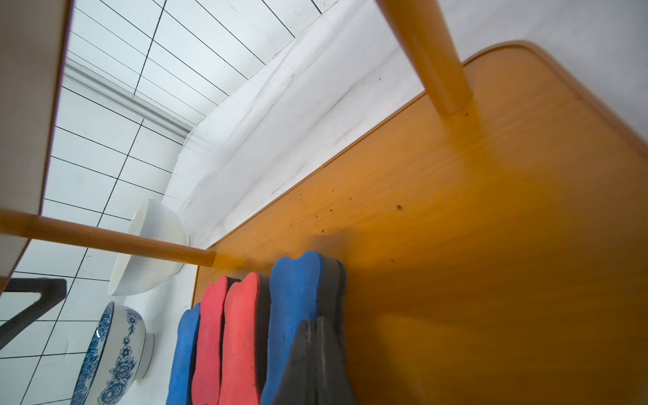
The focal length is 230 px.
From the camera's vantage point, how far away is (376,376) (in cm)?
9.2

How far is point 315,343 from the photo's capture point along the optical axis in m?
0.079

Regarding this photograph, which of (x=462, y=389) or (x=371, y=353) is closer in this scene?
(x=462, y=389)

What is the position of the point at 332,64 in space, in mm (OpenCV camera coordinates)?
(17, -123, 217)

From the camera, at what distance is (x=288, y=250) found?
15.9 centimetres

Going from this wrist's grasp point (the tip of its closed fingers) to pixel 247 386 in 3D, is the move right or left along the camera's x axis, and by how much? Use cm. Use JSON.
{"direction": "left", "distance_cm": 3.4}

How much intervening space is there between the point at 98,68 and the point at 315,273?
0.662 metres

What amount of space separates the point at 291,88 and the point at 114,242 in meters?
0.220

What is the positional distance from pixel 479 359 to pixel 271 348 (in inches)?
3.14

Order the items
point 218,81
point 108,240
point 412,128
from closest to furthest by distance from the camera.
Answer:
point 412,128
point 108,240
point 218,81

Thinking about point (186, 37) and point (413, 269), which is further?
point (186, 37)

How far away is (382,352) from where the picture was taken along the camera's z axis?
0.093m

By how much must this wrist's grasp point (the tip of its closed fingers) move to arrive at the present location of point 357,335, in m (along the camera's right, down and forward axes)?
(0.019, 0.005, 0.006)

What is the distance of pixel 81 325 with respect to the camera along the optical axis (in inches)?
19.72

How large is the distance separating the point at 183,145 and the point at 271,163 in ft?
1.638

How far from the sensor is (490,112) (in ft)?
0.311

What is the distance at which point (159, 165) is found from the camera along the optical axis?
619 mm

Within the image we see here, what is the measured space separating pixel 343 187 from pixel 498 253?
82 mm

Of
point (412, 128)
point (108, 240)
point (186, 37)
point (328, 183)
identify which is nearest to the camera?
point (412, 128)

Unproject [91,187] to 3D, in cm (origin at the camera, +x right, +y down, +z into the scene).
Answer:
(-51.9, -3.3, 52.5)

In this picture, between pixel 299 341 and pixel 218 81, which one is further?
pixel 218 81

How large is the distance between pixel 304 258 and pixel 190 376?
0.129 meters

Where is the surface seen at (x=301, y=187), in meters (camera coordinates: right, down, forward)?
(-0.011, -0.011, 0.171)

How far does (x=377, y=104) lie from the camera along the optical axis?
156mm

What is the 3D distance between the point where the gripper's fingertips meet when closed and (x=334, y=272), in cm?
2.4

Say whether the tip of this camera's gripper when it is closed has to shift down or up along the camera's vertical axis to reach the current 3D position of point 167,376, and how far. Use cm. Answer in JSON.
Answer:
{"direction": "down", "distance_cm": 12.3}

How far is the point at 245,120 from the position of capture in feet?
1.116
